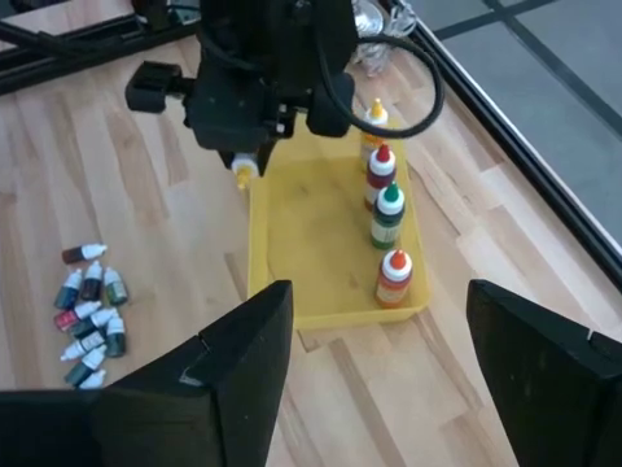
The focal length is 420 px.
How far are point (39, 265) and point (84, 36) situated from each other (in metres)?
0.39

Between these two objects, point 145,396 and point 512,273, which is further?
point 512,273

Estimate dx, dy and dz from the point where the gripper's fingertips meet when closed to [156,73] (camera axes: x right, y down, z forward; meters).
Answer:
(-0.148, -0.151, 0.251)

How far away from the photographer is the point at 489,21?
193.5cm

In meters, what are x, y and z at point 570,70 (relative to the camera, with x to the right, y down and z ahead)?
(1.155, -0.725, 1.752)

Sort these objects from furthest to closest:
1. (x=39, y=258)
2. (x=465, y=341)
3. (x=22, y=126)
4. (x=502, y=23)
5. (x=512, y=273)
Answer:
(x=502, y=23), (x=22, y=126), (x=39, y=258), (x=512, y=273), (x=465, y=341)

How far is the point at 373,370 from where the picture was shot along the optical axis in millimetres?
450

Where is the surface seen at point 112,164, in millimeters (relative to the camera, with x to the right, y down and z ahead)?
(-274, -97, 607)

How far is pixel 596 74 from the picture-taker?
172.8 cm

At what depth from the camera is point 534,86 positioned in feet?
5.65

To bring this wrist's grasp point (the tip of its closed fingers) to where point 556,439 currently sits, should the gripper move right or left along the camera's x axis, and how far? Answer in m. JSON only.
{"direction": "right", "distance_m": 0.023}

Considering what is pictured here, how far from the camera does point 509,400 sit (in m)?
0.09

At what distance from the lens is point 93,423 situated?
0.04 m

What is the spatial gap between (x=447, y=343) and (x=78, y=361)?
1.330ft

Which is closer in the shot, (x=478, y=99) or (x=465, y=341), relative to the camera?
(x=465, y=341)

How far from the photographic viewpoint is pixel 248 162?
41.2 cm

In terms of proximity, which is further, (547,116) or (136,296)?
(547,116)

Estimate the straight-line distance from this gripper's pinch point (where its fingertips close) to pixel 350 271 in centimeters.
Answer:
39.9

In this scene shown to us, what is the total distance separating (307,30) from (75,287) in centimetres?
41.3

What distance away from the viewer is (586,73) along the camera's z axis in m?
1.74

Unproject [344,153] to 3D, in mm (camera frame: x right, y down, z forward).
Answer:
(47, -111, 583)

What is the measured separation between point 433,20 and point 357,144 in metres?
1.74

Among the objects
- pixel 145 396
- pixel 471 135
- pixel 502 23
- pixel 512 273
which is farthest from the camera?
pixel 502 23

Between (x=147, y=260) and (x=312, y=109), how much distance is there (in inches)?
11.99

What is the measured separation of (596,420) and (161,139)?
638 millimetres

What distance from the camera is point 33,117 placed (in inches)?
25.89

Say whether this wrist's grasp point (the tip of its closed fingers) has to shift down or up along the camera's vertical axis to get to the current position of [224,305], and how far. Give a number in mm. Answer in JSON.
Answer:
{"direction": "down", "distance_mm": 66}
